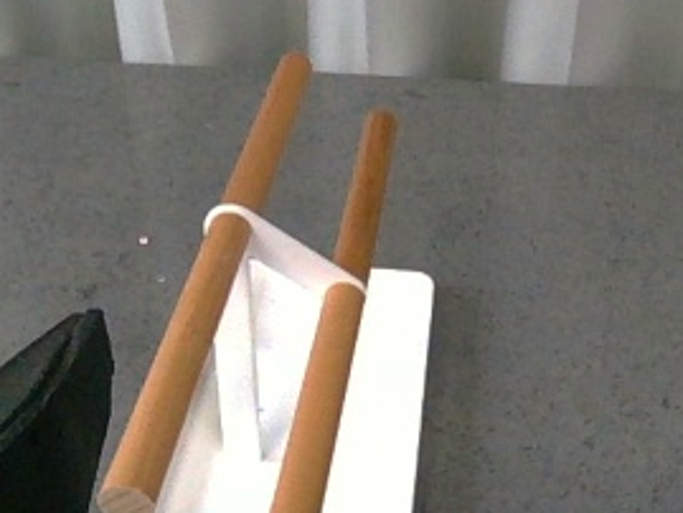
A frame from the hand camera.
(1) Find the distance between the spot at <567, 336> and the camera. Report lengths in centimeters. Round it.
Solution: 51
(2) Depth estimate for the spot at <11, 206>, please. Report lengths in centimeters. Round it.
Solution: 60
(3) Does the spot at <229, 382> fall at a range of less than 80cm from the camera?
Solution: yes
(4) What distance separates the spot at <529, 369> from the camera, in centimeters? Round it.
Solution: 49
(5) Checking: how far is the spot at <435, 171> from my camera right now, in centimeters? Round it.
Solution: 63
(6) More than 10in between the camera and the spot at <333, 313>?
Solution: yes
